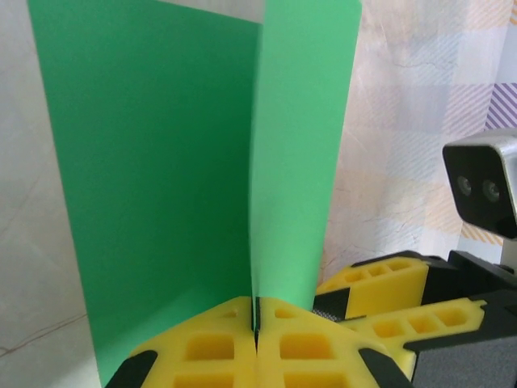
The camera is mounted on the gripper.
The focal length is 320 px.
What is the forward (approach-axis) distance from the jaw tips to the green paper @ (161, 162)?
1.5 centimeters
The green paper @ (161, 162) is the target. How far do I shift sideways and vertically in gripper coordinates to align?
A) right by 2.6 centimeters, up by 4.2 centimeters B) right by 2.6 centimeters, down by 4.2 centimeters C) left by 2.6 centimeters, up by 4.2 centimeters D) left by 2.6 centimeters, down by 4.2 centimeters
C)
